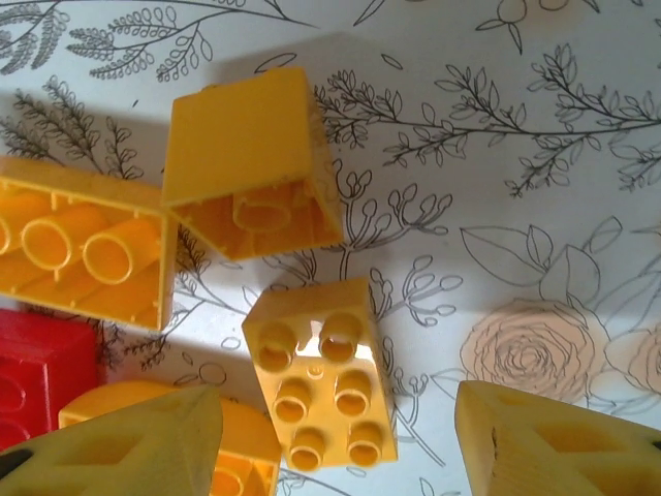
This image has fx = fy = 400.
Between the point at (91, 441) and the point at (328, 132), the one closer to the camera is the point at (91, 441).
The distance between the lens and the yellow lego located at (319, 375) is 4.0 inches.
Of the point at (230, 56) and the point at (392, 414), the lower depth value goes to the point at (230, 56).
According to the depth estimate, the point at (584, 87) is 3.7 inches from the camera.
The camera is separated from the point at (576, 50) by 3.6 inches.
